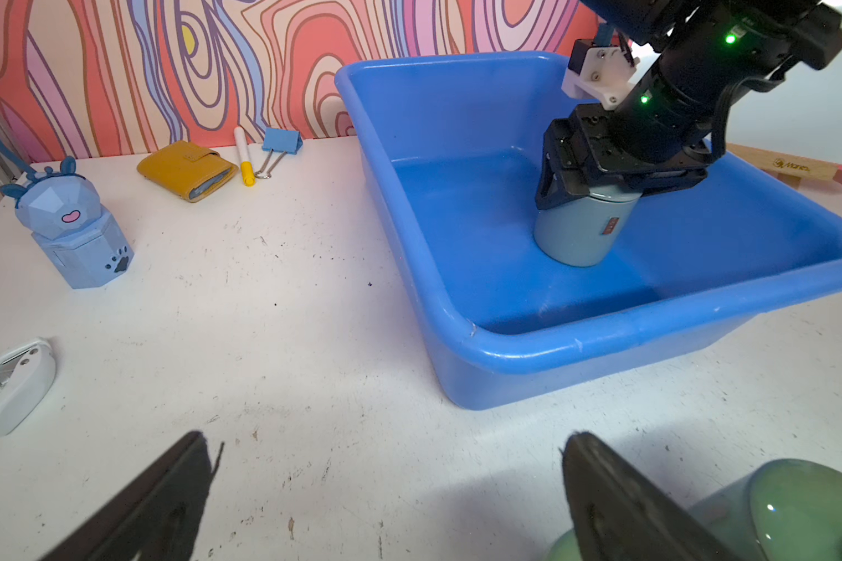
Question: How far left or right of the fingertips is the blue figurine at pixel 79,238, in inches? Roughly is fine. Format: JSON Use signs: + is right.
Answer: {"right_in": -11}

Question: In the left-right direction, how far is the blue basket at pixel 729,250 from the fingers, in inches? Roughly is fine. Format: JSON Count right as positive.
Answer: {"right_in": 11}

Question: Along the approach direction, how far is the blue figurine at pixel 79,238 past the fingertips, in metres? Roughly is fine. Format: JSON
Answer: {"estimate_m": 0.23}

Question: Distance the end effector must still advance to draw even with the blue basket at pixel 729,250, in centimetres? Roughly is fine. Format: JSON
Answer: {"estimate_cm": 21}

